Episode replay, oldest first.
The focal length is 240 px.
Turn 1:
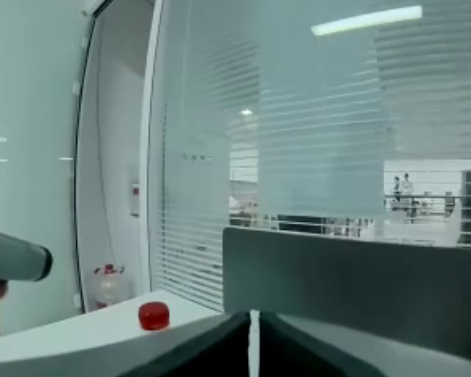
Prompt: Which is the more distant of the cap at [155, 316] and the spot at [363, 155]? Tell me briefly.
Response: The spot at [363, 155] is further.

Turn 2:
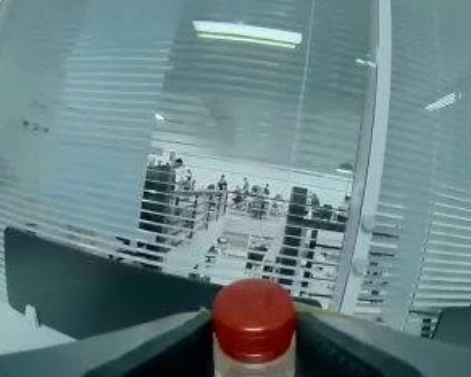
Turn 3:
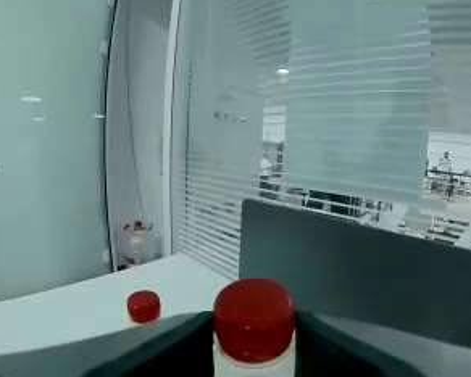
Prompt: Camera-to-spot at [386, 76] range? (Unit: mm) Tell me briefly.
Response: Maybe 392 mm.

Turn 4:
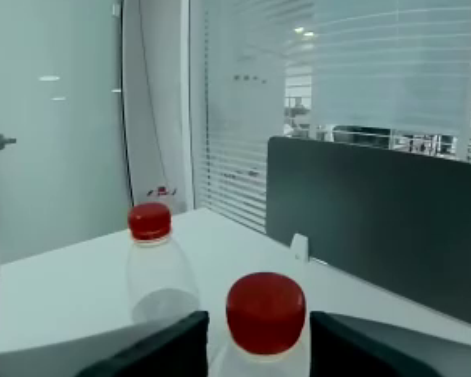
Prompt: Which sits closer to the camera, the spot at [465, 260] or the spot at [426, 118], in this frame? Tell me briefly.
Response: The spot at [465, 260] is closer to the camera.

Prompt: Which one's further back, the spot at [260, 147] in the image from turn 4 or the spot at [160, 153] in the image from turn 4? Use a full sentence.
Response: The spot at [160, 153] in the image from turn 4 is more distant.

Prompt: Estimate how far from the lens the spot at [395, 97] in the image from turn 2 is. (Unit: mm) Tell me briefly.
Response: It's about 465 mm away.

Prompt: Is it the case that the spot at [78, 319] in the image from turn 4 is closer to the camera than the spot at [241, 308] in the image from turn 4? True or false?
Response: False.

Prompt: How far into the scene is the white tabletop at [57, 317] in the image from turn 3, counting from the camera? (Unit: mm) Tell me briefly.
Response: 442 mm.

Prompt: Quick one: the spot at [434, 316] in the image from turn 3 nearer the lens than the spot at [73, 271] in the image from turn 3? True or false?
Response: True.

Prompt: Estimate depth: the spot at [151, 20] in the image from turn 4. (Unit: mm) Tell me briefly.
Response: 1651 mm from the camera.

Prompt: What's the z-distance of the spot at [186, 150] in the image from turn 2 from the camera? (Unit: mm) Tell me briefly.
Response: Approximately 547 mm.

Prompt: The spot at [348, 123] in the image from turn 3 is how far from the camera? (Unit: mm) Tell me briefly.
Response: It's about 458 mm away.

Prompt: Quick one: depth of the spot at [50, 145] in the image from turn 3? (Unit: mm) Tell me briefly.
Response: Maybe 1236 mm.

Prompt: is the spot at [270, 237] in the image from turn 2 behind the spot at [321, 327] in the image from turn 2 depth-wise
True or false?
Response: True.

